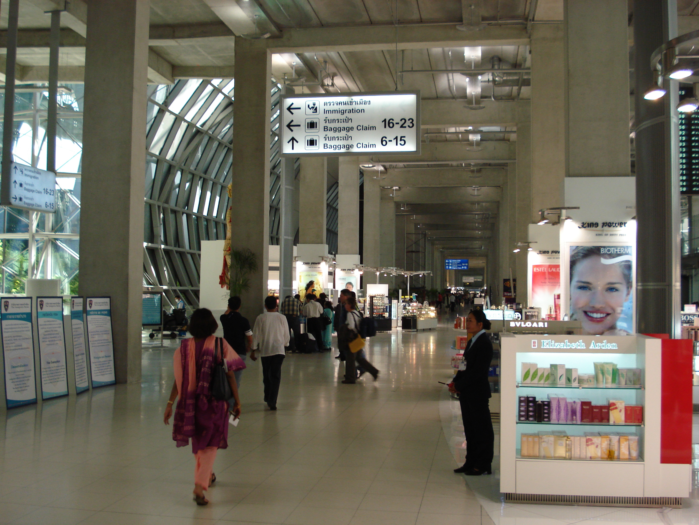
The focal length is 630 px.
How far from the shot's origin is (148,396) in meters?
8.48

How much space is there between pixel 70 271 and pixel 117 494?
16820mm

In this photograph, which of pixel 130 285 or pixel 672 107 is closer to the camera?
pixel 672 107

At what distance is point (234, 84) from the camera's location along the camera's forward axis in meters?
14.1

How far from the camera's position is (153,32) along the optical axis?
47.8ft

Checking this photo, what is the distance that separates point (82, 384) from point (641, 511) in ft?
23.6

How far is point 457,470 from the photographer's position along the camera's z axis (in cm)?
506

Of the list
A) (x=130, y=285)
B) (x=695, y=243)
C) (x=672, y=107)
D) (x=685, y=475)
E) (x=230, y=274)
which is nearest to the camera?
(x=685, y=475)

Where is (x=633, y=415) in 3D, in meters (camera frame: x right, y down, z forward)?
(1.99, 1.07, 4.40)

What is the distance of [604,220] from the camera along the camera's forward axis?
9328 mm

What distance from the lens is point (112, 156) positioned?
9578 mm

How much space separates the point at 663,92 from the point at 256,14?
9703 millimetres

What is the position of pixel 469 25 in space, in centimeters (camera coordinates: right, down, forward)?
(251, -494, 1309)

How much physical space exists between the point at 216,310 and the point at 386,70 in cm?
844

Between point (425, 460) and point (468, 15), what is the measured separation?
10.1 m

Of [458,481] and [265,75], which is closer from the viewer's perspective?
[458,481]

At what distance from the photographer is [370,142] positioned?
10141mm

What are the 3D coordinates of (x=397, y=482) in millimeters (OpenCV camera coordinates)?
(364, 1674, 4789)

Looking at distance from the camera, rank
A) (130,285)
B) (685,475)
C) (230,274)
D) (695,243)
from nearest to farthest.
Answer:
1. (685,475)
2. (130,285)
3. (230,274)
4. (695,243)

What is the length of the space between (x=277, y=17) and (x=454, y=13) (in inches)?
149

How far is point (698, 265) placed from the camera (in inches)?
959

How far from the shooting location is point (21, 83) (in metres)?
18.1

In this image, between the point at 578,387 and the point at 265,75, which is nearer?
the point at 578,387
